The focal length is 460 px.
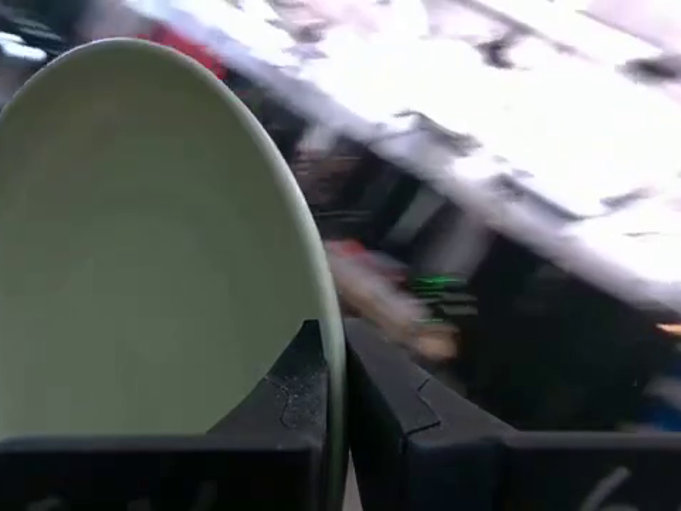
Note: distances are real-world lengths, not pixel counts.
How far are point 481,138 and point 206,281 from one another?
3.841m

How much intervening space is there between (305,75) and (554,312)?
2.745 meters

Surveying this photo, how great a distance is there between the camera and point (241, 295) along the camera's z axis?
0.135 m

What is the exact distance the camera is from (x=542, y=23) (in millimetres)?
3648

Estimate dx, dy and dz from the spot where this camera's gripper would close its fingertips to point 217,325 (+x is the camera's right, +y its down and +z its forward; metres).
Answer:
(-0.037, 0.002, 0.030)

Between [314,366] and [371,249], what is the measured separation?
3.768m

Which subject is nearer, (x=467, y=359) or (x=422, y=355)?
(x=422, y=355)

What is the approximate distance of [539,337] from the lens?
376.2 cm

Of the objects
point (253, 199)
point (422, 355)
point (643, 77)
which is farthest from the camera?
point (643, 77)

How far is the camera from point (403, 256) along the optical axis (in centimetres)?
380.7

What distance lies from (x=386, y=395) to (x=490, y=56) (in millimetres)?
4097

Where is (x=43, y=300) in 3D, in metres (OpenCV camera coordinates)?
(-0.114, 0.017, 0.165)

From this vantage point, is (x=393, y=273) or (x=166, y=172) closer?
(x=166, y=172)

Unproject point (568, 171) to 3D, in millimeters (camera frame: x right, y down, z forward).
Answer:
(1692, -631, 3636)

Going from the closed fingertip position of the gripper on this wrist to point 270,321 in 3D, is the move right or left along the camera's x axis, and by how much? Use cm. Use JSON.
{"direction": "left", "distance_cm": 1.9}

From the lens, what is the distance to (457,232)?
148.51 inches

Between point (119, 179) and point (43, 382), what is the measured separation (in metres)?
0.082

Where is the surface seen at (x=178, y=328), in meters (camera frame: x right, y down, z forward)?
(-0.053, 0.024, 0.146)

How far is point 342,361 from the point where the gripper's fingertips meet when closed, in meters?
0.022

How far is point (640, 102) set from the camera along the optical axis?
11.689ft

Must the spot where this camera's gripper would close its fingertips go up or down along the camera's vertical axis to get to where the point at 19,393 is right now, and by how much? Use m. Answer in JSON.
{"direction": "down", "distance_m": 0.033}

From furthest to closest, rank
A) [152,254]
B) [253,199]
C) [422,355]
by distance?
[422,355], [152,254], [253,199]

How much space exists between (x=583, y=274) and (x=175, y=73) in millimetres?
4072

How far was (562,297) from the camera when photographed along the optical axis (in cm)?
374.1

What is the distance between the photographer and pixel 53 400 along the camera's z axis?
15.8 centimetres

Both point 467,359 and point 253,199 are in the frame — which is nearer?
point 253,199

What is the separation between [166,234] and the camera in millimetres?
148
